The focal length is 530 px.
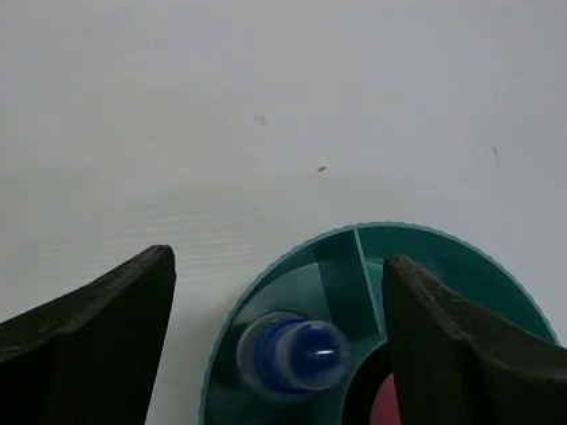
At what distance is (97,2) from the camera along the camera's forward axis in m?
0.325

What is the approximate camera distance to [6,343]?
8.3 centimetres

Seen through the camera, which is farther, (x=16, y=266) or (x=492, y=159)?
(x=492, y=159)

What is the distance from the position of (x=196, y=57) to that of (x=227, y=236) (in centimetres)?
11.4

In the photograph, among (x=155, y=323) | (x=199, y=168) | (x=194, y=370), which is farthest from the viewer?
(x=199, y=168)

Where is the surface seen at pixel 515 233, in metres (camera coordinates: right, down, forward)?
(0.145, 0.013, 0.326)

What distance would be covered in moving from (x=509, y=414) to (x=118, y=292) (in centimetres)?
7.8

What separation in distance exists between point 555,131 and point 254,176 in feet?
0.684

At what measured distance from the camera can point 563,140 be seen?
35.0cm

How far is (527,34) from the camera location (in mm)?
370

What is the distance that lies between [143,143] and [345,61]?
13.9cm

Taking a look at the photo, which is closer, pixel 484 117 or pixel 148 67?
pixel 148 67

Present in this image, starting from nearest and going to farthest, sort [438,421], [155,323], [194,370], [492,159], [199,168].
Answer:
[438,421]
[155,323]
[194,370]
[199,168]
[492,159]

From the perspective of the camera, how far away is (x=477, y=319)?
0.095 m

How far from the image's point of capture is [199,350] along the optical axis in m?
0.280

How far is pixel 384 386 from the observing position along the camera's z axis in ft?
0.520

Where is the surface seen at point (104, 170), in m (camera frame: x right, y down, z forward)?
(-0.100, -0.024, 0.297)

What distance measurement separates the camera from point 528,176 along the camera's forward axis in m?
0.339

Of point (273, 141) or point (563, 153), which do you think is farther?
point (563, 153)

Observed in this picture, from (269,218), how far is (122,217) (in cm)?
8.1

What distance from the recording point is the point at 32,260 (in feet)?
0.915

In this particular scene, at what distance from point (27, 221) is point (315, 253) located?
0.545 feet

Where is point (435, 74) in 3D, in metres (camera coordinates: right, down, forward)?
(0.102, -0.092, 0.348)
